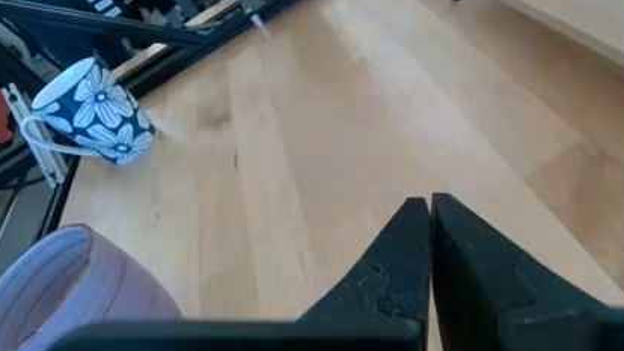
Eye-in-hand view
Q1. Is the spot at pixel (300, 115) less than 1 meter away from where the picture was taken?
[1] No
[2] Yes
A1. 2

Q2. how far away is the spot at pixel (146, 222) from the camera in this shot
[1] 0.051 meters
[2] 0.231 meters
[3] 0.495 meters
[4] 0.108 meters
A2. 3

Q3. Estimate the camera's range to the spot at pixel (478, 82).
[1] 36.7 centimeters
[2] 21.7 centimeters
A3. 1

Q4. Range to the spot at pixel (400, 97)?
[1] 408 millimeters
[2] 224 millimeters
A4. 1

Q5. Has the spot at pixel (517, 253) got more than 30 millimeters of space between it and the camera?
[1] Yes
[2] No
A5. 1

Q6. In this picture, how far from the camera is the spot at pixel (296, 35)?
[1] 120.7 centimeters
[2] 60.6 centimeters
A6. 2

